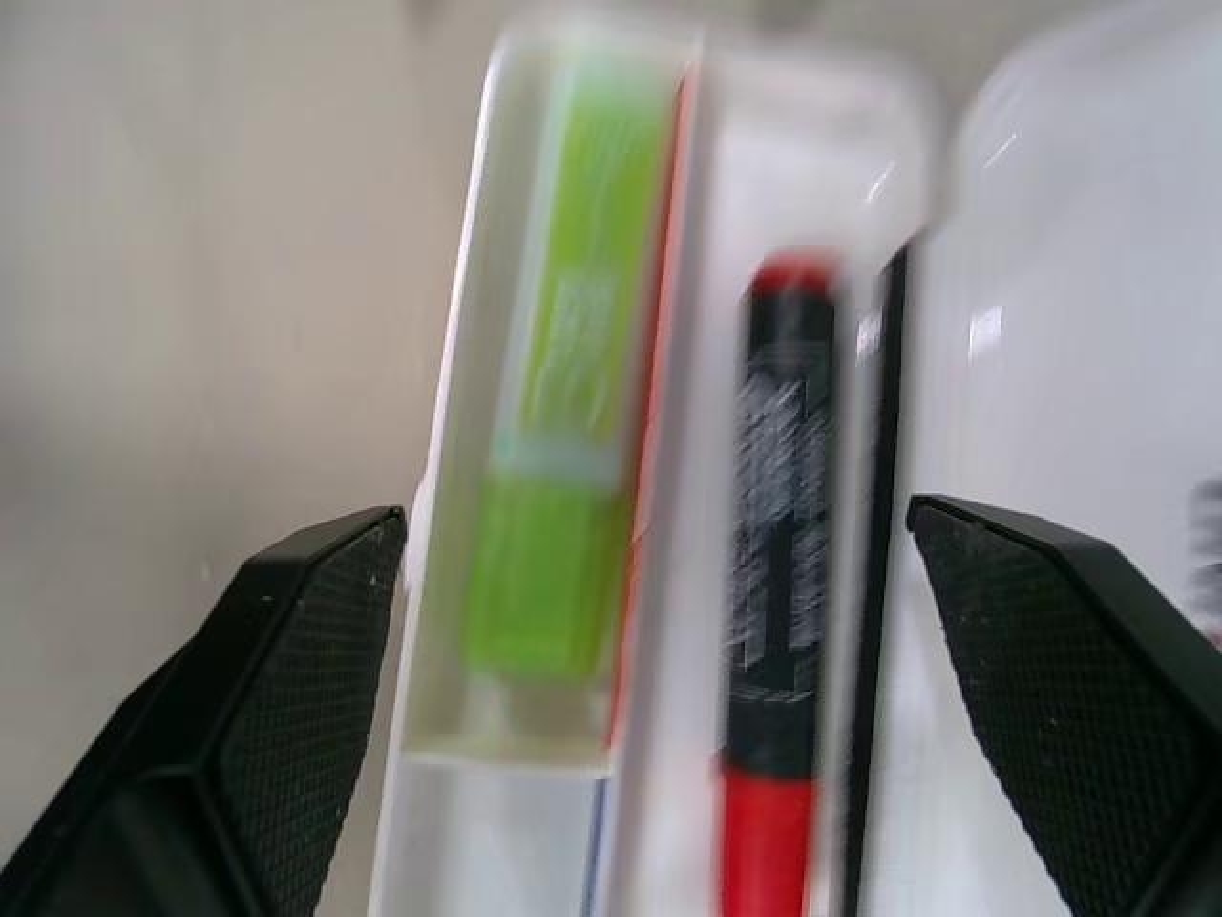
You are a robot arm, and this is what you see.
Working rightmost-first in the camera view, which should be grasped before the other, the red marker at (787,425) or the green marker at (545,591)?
the red marker
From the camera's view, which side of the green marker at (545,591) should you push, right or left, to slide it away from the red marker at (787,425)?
right
